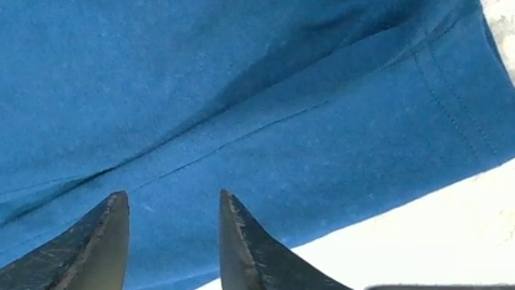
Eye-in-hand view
[INFO] fingertip advance needed to reach the blue cloth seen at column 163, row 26 (meters): 0.08
